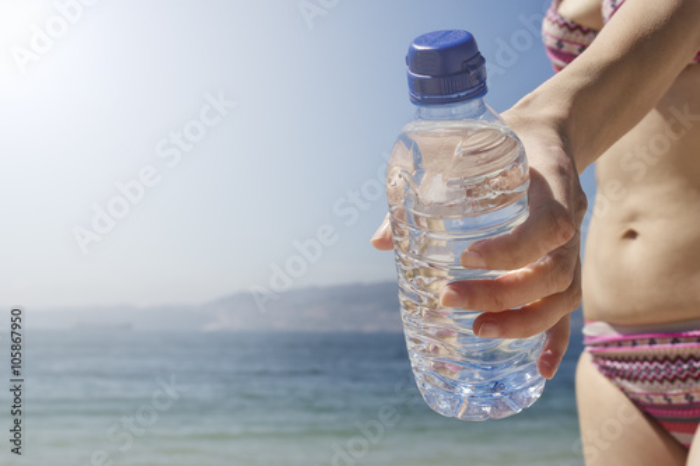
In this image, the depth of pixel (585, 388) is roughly 897 millimeters.
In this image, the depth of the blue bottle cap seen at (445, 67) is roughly 529 millimeters.
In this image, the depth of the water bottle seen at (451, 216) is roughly 605 millimeters.
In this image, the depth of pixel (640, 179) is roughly 850 millimeters.
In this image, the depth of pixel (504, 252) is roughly 517 millimeters.
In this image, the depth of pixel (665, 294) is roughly 825 millimeters.
